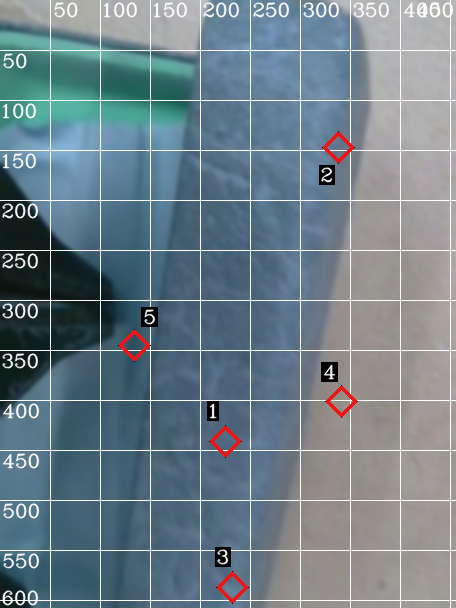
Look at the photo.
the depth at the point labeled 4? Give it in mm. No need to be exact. 167 mm
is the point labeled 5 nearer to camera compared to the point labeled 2 no
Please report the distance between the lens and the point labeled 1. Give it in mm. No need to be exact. 80 mm
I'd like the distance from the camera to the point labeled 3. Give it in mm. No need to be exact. 84 mm
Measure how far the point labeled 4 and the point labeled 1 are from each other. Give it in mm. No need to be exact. 92 mm
